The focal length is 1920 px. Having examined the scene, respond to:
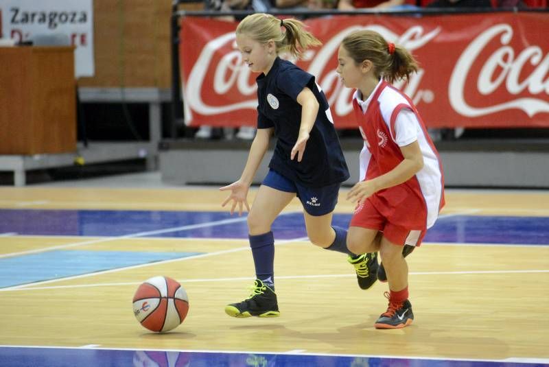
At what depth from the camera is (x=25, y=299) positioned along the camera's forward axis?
11.0 m

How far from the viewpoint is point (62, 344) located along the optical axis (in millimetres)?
8912

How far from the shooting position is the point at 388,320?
9.53 metres

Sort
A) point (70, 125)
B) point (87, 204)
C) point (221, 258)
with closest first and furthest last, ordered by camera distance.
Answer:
point (221, 258) → point (87, 204) → point (70, 125)

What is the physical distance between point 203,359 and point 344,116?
13.0 m

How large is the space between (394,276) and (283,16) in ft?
40.0

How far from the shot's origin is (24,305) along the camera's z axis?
10702 millimetres

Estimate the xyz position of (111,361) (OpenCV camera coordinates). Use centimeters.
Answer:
(-70, 77, 829)

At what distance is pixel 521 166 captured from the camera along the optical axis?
20.8 metres

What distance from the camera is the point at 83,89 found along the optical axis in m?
26.6

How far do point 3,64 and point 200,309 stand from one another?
12270mm

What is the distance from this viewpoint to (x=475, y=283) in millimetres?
11829

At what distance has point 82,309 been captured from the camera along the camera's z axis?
10.5 m

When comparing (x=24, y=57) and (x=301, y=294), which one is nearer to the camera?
(x=301, y=294)

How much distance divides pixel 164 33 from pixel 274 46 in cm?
1629

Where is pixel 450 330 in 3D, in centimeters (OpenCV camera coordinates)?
(86, 72, 941)

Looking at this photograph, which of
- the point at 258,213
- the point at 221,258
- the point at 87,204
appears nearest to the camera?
the point at 258,213

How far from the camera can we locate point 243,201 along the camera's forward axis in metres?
10.1

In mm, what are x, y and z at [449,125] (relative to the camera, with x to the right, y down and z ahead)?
(1900, -625, 20823)

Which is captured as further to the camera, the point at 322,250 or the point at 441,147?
the point at 441,147

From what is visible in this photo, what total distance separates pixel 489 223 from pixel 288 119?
22.5 ft

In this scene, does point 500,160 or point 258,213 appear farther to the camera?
point 500,160

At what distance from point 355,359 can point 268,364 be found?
41cm
